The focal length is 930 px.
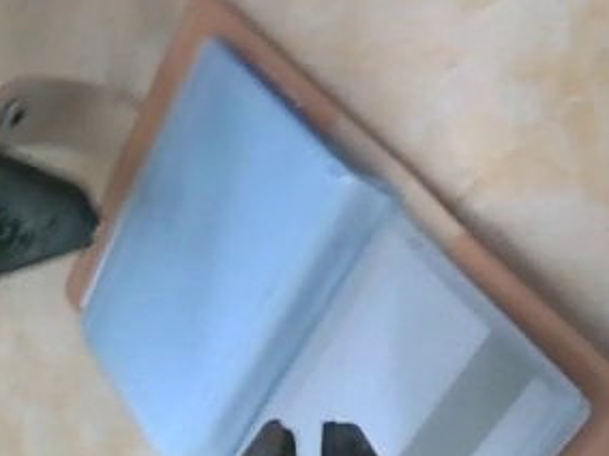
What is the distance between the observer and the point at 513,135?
19.1 centimetres

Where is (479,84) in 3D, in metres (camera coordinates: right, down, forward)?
(0.037, -0.030, 0.196)

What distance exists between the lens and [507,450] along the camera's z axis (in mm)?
178

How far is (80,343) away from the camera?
29.1cm

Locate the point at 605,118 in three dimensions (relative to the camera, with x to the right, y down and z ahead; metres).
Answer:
(0.058, -0.021, 0.178)

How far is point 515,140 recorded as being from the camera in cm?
19.1

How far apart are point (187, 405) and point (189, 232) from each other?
4.5 cm

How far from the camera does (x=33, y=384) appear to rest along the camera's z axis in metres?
0.308

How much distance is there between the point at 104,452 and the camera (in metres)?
0.284

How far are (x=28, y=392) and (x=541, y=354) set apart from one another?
193 millimetres

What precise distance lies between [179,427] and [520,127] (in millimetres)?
117

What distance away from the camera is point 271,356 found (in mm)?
222

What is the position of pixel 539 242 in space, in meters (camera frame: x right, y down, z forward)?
(0.048, 0.003, 0.187)

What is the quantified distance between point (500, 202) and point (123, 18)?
0.437 ft

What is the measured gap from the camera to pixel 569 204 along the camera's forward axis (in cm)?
18.3

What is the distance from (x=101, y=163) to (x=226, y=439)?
0.312 feet

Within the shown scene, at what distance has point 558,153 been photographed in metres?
0.185
